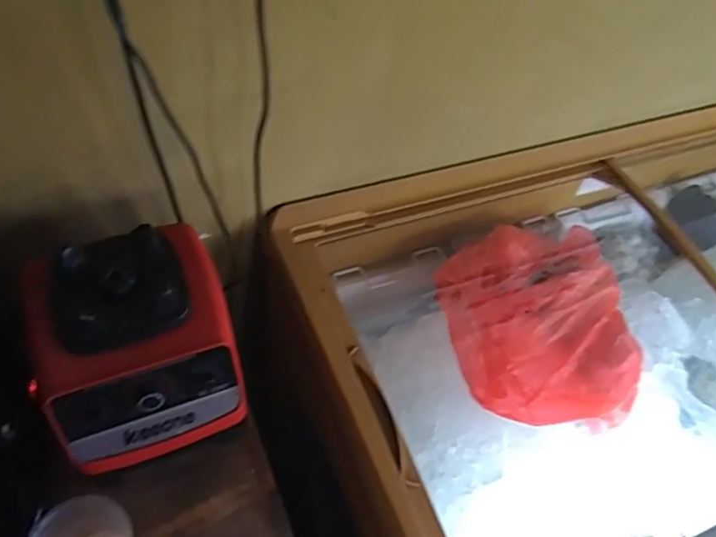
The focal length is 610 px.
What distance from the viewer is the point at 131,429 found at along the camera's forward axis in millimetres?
585

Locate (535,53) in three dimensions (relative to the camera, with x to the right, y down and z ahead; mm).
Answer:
(253, -306, 875)

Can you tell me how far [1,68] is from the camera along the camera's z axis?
525 mm

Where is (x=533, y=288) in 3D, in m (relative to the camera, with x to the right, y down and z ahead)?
(0.247, 0.029, 0.868)

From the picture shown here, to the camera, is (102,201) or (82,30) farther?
(102,201)

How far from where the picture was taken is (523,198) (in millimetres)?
1006

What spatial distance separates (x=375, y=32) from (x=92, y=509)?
1.898ft

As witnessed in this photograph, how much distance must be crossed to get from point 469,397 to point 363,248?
0.879ft

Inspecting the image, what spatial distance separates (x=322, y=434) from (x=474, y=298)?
0.32 meters

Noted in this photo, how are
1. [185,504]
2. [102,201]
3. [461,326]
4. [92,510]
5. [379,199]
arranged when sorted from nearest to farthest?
[92,510] → [185,504] → [102,201] → [461,326] → [379,199]

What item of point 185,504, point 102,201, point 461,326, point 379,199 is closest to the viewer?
point 185,504

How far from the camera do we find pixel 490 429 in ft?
2.49

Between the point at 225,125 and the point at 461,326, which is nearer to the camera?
the point at 225,125

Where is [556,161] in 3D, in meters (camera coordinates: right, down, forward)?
(0.324, -0.175, 1.005)

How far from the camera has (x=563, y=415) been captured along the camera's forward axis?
0.75m

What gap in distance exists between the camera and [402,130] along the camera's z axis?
2.757 ft

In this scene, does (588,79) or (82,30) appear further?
(588,79)

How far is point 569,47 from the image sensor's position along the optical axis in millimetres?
891

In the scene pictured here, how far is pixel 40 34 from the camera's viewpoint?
0.53 m

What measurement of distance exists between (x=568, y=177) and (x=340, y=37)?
1.662 ft

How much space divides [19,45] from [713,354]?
1.01 metres

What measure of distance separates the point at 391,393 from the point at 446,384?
7.4 centimetres

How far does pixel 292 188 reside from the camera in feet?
2.69
